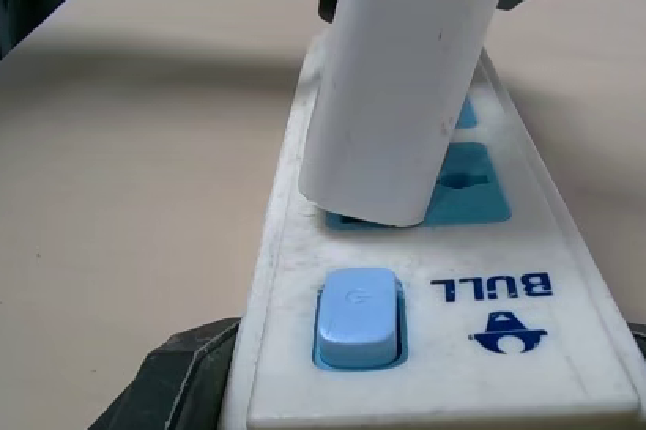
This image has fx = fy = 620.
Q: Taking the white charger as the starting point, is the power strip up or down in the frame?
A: down
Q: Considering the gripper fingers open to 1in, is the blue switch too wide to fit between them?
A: no
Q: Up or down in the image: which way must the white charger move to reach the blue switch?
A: down
